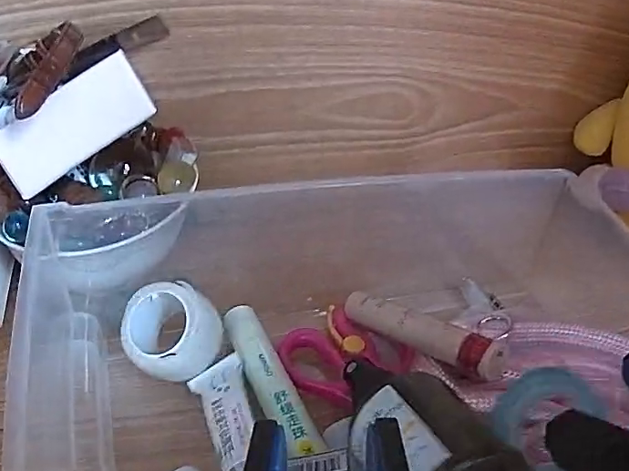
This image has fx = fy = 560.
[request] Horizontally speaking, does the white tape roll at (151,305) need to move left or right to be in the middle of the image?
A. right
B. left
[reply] A. right
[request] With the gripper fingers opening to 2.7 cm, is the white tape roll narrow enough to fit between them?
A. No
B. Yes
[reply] A. No
